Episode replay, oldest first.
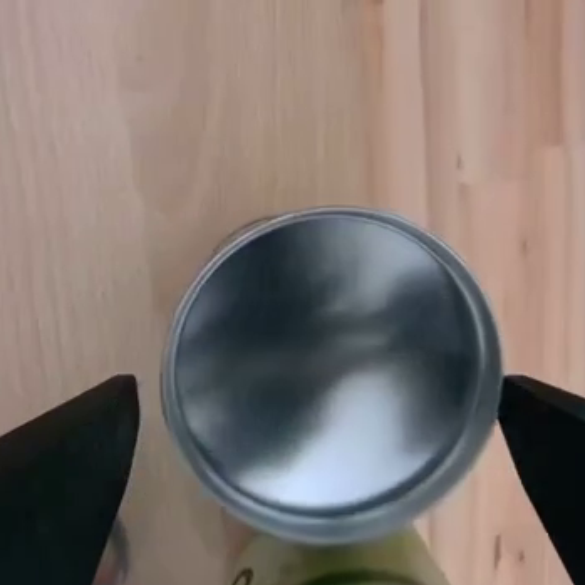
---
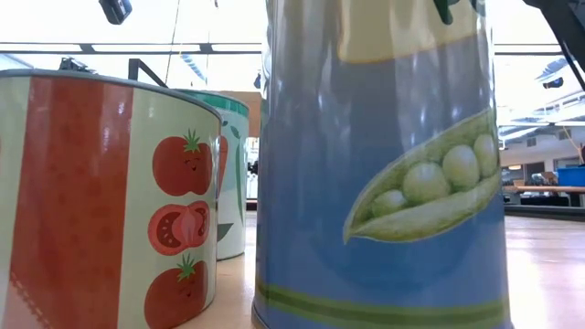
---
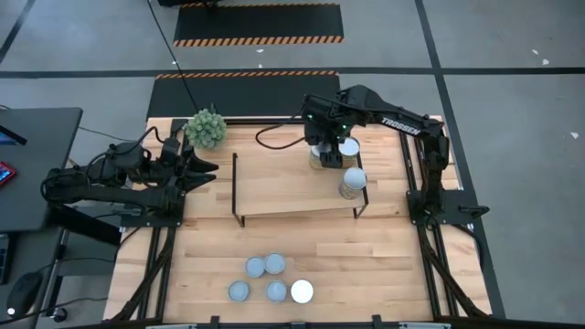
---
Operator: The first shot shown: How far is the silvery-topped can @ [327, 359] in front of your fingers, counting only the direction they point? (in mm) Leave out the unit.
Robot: 12
